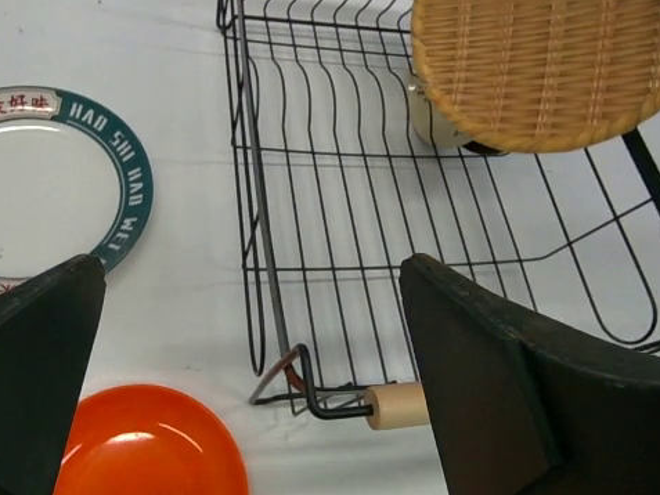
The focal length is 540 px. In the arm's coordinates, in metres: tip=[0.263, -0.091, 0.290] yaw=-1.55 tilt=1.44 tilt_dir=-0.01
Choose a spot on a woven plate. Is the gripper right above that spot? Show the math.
Woven plate: at (556, 32)
Spot straight below the gripper: (183, 427)
Gap right in the image ≈ 0.187 m
Gap up in the image ≈ 0.184 m
Image right, in the arm's axes = (cos(yaw), sin(yaw)) = (cos(-1.55), sin(-1.55)) = (0.021, -1.000)
Image up, in the arm's axes = (-sin(yaw), cos(yaw)) = (1.000, 0.021)
Move = gap right × image right + gap up × image up = 0.187 × (0.021, -1.000) + 0.184 × (1.000, 0.021) = (0.188, -0.183) m
New position = tip + move = (0.263, -0.091) + (0.188, -0.183) = (0.451, -0.274) m
Distance to move = √(0.188² + (-0.183)²) = 0.262 m
Lined up (within 0.02 m)? 0.262 ≥ 0.02, so no
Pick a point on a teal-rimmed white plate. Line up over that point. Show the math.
Teal-rimmed white plate: at (18, 180)
Spot straight below the gripper: (183, 427)
Gap right in the image ≈ -0.149 m
Gap up in the image ≈ 0.186 m
Image right, in the arm's axes = (cos(yaw), sin(yaw)) = (cos(-1.55), sin(-1.55)) = (0.021, -1.000)
Image up, in the arm's axes = (-sin(yaw), cos(yaw)) = (1.000, 0.021)
Move = gap right × image right + gap up × image up = -0.149 × (0.021, -1.000) + 0.186 × (1.000, 0.021) = (0.183, 0.153) m
New position = tip + move = (0.263, -0.091) + (0.183, 0.153) = (0.446, 0.062) m
Distance to move = √(0.183² + 0.153²) = 0.239 m
Already lined up (within 0.02 m)? 0.239 ≥ 0.02, so no
